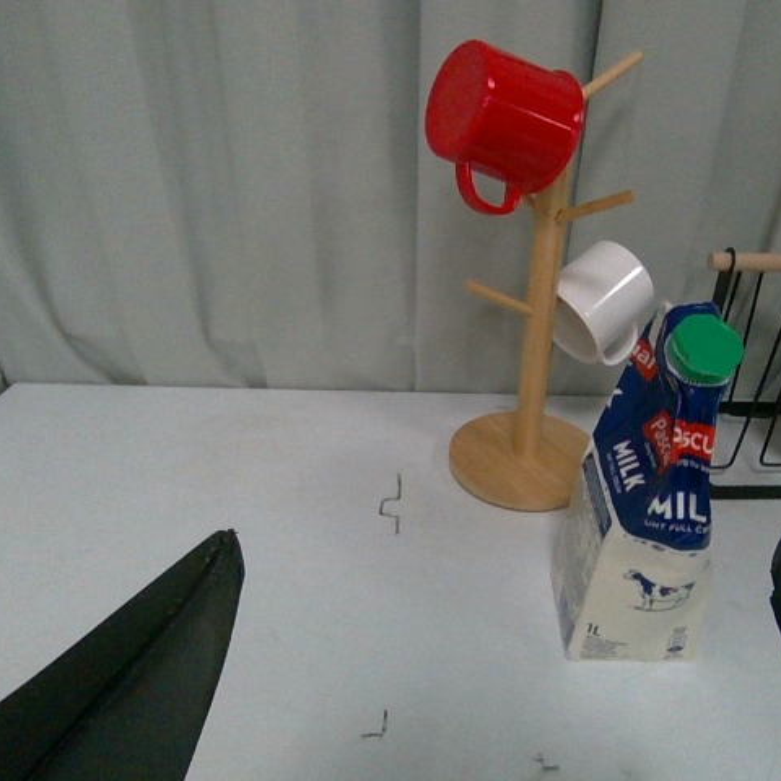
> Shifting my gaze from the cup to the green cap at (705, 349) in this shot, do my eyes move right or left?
right
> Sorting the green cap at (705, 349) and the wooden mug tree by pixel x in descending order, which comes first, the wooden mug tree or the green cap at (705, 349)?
the green cap
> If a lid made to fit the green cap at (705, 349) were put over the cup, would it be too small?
yes
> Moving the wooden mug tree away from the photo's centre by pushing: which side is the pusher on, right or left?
left
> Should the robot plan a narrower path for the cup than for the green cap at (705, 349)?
no
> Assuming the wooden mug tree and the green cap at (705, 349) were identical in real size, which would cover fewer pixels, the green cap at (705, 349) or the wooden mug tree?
the wooden mug tree
